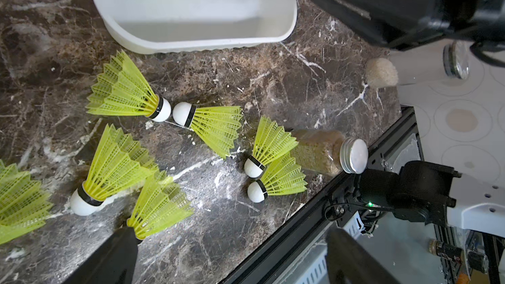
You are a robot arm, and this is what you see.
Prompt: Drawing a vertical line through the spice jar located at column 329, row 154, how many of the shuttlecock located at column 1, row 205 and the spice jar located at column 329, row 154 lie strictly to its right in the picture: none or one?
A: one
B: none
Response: B

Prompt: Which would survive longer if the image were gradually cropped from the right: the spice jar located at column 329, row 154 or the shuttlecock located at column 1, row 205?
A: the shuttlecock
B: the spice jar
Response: A

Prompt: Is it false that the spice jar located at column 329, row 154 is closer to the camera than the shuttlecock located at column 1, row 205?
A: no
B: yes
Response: B

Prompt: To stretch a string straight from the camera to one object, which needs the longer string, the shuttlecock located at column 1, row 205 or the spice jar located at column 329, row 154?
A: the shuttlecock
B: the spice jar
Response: B

